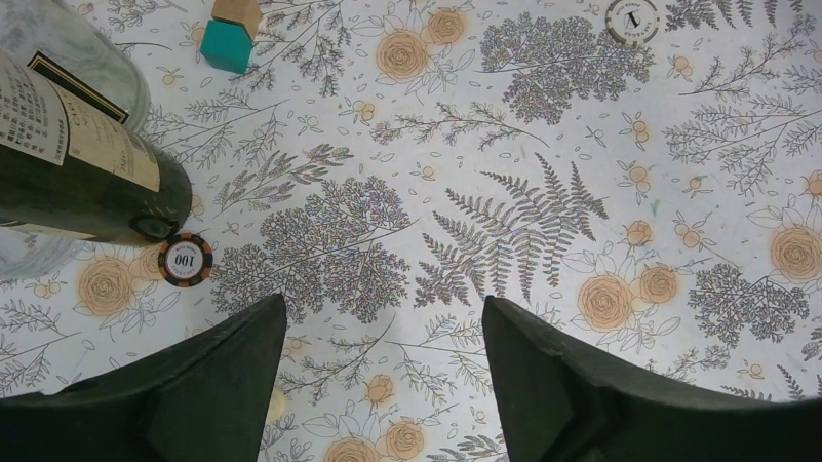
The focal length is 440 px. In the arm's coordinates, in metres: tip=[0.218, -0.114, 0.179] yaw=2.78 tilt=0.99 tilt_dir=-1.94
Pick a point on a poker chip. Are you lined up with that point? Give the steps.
Poker chip: at (186, 259)
Where the gripper would land if it went straight down: (384, 305)
Error right in the picture: about -0.144 m
Error up in the picture: about 0.033 m
Picture right, in the arm's axes = (cos(yaw), sin(yaw)) = (cos(2.78), sin(2.78)) = (-0.935, 0.354)
Picture up, in the arm's axes = (-sin(yaw), cos(yaw)) = (-0.354, -0.935)
Move = error right * picture right + error up * picture up = -0.144 * (-0.935, 0.354) + 0.033 * (-0.354, -0.935) = (0.123, -0.082) m
New position = tip + move = (0.218, -0.114) + (0.123, -0.082) = (0.341, -0.196) m
Length of the move = sqrt(0.123^2 + (-0.082)^2) = 0.148 m
Lined up (within 0.02 m)? 0.148 >= 0.02, so no
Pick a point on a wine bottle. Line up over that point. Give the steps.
Wine bottle: at (62, 175)
Where the gripper would land if it went straight down: (384, 305)
Error right in the picture: about -0.145 m
Error up in the picture: about 0.058 m
Picture right, in the arm's axes = (cos(yaw), sin(yaw)) = (cos(2.78), sin(2.78)) = (-0.935, 0.354)
Picture up, in the arm's axes = (-sin(yaw), cos(yaw)) = (-0.354, -0.935)
Move = error right * picture right + error up * picture up = -0.145 * (-0.935, 0.354) + 0.058 * (-0.354, -0.935) = (0.115, -0.106) m
New position = tip + move = (0.218, -0.114) + (0.115, -0.106) = (0.333, -0.220) m
Length of the move = sqrt(0.115^2 + (-0.106)^2) = 0.156 m
Lined up to begin with (within 0.02 m)? 0.156 >= 0.02, so no
